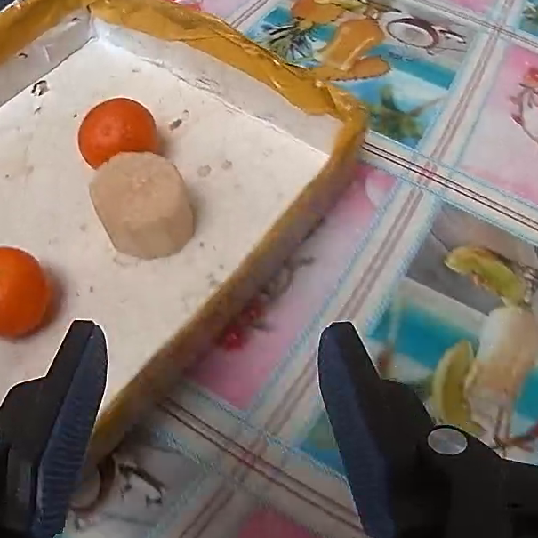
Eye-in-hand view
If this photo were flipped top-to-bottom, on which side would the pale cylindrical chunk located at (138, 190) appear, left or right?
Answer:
Left.
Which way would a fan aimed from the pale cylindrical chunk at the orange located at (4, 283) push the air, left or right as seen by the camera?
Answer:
Left.
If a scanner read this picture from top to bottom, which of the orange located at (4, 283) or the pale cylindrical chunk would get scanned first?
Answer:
The pale cylindrical chunk.
